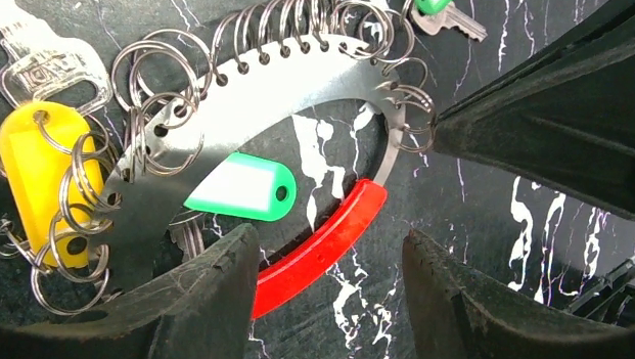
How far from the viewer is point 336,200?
0.188m

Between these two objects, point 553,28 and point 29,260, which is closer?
point 29,260

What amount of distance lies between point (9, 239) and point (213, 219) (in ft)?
0.194

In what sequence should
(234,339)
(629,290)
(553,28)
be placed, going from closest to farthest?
(234,339) → (553,28) → (629,290)

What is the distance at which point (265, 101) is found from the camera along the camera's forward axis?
150 mm

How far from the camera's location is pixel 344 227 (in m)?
0.184

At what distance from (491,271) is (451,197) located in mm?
71

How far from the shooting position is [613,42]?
12.4 cm

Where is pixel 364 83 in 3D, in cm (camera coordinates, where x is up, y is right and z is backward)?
(3.7, 1.8, -17.0)

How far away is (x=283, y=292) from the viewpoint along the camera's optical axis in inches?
6.86

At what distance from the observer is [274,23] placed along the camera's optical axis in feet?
0.490

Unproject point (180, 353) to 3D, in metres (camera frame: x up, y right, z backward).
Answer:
(-0.030, -0.023, -0.076)

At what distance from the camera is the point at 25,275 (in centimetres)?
13.0

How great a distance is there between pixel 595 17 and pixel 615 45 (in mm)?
27

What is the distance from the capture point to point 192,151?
14.0cm

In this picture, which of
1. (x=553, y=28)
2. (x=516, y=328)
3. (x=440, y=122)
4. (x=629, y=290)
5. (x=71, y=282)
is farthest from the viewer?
(x=629, y=290)

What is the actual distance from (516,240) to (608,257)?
0.514 ft

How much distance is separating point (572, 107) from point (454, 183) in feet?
0.310

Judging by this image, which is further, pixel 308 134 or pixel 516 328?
pixel 308 134

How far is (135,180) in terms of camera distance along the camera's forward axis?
0.132m

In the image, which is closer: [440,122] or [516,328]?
[516,328]

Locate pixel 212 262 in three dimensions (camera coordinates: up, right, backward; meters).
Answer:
(-0.020, -0.025, -0.107)

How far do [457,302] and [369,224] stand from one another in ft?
0.392
